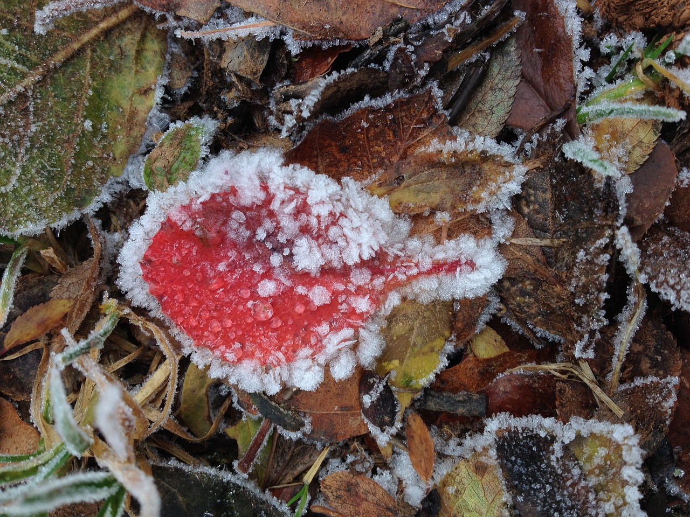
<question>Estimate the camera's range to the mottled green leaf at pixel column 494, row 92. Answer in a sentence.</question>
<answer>The scene depth at the mottled green leaf at pixel column 494, row 92 is 7.2 cm.</answer>
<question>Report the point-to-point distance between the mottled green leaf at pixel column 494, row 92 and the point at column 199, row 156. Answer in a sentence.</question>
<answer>The direct distance between the mottled green leaf at pixel column 494, row 92 and the point at column 199, row 156 works out to 3.4 cm.</answer>
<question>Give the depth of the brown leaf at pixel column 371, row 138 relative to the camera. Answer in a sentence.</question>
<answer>The brown leaf at pixel column 371, row 138 appears at a camera distance of 7.0 cm.</answer>
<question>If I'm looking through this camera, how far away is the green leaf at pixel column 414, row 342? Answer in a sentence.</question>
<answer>Looking through the camera, the green leaf at pixel column 414, row 342 is about 7.3 cm away.</answer>
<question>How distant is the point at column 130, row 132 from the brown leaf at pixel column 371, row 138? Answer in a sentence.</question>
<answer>The brown leaf at pixel column 371, row 138 and the point at column 130, row 132 sit about 2.8 cm from each other.</answer>
